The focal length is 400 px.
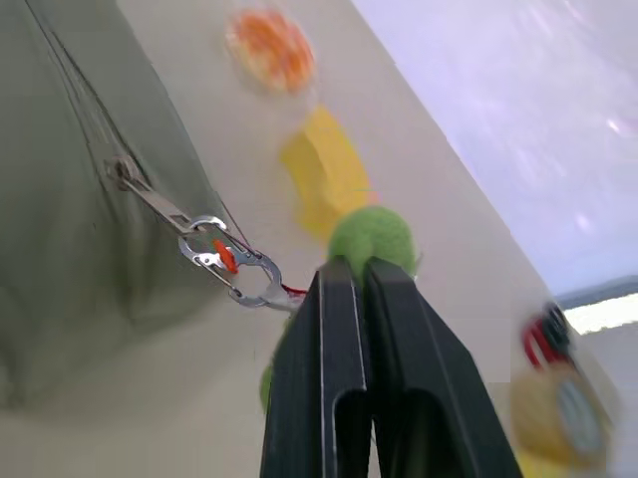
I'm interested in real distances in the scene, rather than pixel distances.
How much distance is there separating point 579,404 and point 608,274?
379 mm

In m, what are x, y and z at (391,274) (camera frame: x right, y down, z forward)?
(0.016, 0.007, 0.082)

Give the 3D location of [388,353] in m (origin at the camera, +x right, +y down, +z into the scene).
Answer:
(0.012, 0.018, 0.063)

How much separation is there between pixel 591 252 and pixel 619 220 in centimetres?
7.7

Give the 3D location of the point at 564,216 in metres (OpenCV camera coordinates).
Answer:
(0.459, -0.040, 0.722)

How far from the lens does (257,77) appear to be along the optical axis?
406mm

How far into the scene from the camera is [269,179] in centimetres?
37.5

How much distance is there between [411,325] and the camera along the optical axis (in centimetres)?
6.7

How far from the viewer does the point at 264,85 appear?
0.41 m

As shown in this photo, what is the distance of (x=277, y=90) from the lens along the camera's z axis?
0.41 metres

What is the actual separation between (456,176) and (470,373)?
0.58m

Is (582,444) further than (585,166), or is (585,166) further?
(585,166)

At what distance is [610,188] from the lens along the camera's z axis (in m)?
0.66

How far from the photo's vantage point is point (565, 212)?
71.8 centimetres

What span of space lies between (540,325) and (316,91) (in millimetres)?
438

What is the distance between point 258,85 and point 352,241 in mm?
355

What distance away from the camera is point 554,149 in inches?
26.69

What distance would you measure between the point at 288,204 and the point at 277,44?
200 mm

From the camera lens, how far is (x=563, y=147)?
67.1 centimetres
